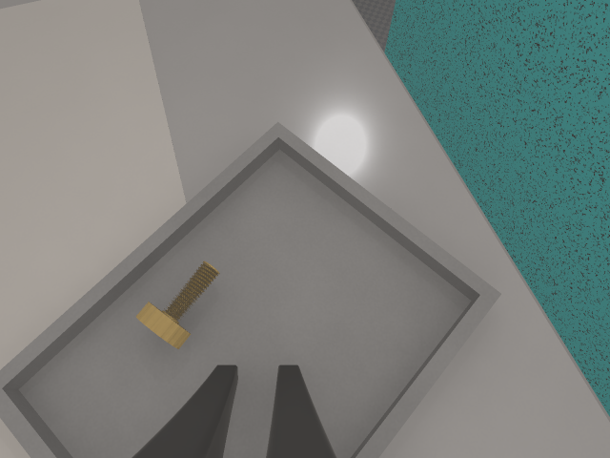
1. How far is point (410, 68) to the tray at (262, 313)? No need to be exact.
Around 57 centimeters.
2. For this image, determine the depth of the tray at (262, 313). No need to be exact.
About 13 centimeters.
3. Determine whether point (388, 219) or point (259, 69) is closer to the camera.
Point (388, 219).
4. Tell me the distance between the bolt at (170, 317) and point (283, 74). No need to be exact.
Close to 10 centimeters.
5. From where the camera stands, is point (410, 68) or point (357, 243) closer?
That's point (357, 243).
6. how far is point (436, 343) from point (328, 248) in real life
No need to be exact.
I get 4 centimeters.
